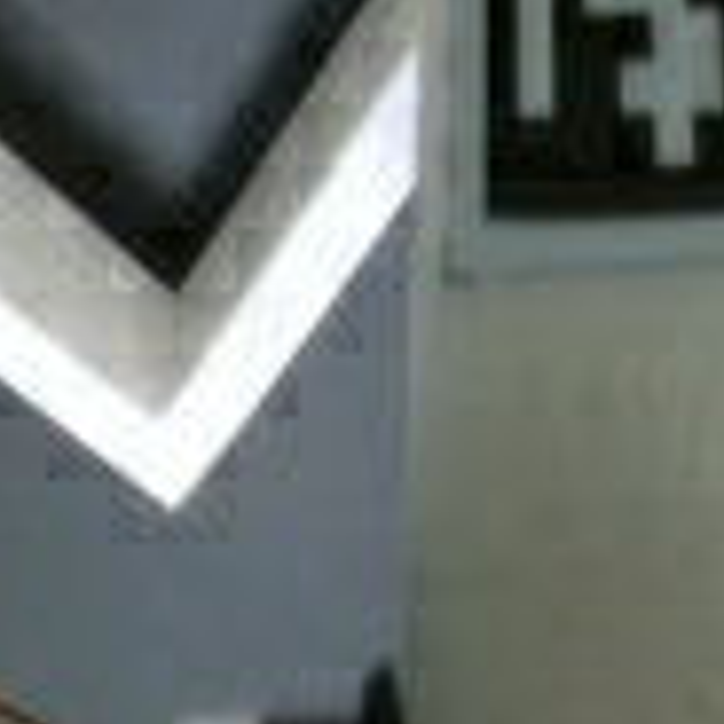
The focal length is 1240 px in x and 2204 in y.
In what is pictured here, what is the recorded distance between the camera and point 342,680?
530 mm

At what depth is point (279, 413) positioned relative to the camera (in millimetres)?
455

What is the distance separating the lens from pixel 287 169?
384 mm

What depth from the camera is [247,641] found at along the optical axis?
52.1cm

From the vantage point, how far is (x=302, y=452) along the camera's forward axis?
0.464 metres

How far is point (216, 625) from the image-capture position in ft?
1.694

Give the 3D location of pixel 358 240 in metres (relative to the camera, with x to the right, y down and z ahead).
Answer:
(-0.001, -0.020, 0.370)

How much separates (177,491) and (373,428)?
7.0 centimetres

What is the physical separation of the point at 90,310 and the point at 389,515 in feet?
0.404

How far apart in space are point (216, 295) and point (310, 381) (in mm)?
51

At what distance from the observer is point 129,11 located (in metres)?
0.377

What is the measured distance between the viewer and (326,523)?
0.482 meters

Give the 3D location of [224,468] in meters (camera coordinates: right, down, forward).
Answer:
(-0.049, 0.021, 0.471)

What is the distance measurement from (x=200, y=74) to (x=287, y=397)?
0.290 feet

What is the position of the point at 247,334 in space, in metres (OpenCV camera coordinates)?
(-0.035, -0.005, 0.394)

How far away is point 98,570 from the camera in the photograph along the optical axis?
0.504 meters
